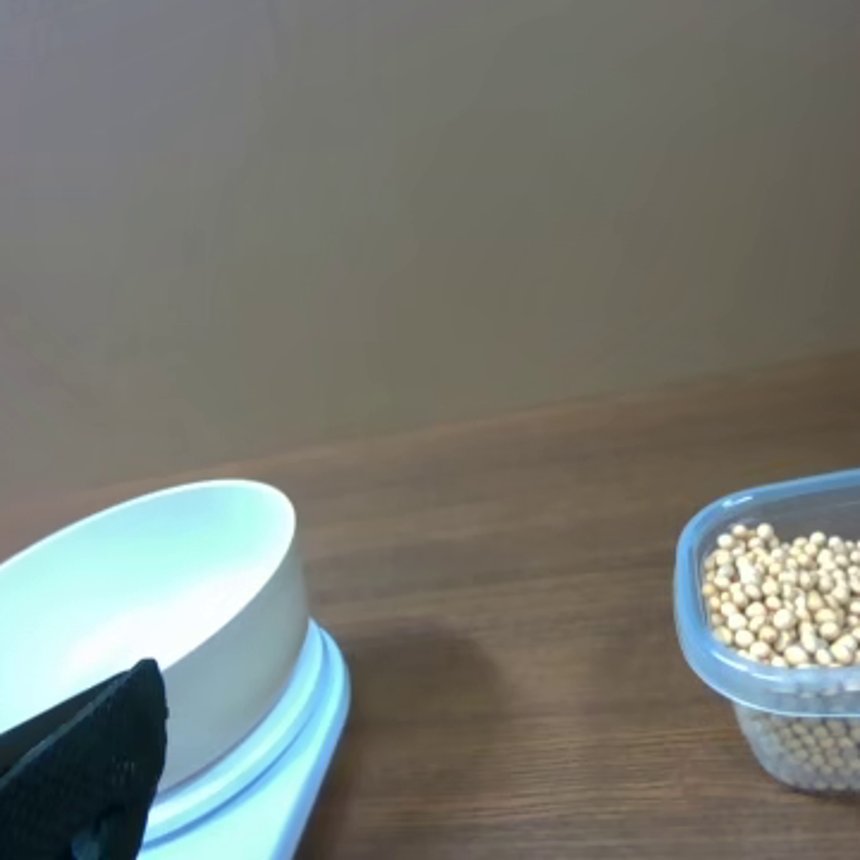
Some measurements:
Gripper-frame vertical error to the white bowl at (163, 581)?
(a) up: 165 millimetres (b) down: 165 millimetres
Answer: (b)
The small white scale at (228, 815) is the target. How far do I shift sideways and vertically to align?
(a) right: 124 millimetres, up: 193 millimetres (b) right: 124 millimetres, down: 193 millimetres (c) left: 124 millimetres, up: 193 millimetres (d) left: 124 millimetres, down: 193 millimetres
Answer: (d)
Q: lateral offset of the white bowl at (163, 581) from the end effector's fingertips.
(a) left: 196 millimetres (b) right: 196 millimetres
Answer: (a)
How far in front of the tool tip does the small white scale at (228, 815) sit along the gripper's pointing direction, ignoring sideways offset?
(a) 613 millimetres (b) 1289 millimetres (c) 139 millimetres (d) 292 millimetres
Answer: (c)
